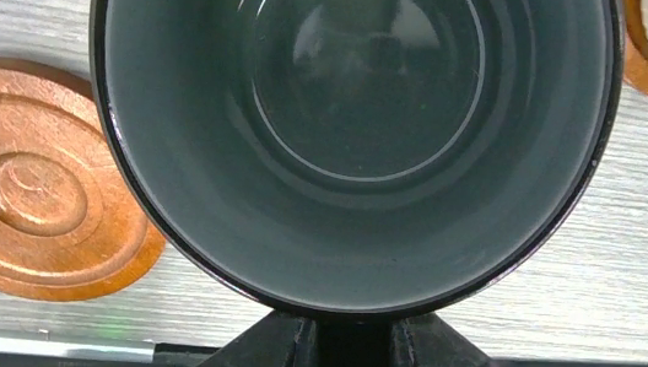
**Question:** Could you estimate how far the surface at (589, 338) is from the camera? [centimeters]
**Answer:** 29.3

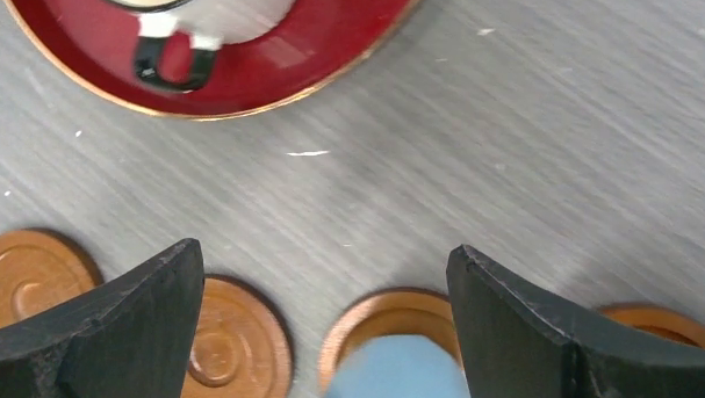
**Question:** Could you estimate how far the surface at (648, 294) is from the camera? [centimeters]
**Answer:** 28.5

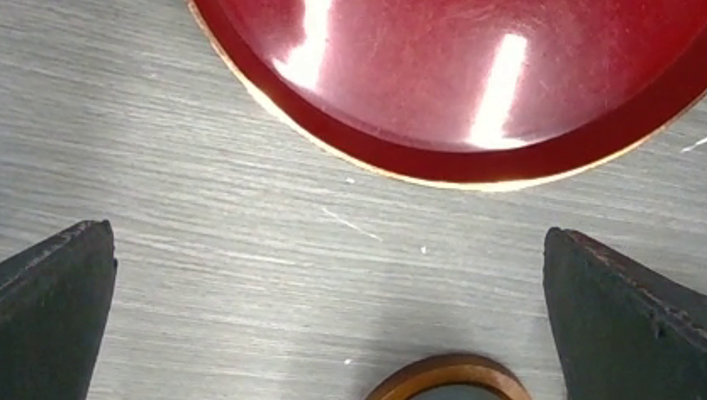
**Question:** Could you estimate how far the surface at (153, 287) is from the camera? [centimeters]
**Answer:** 35.9

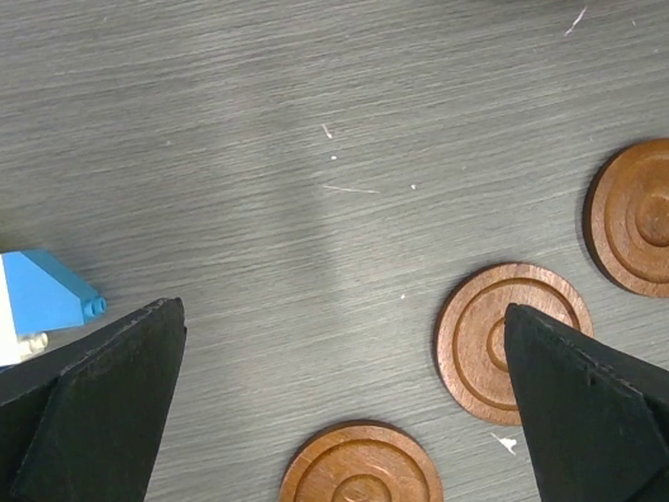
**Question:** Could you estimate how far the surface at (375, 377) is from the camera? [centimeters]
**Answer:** 36.7

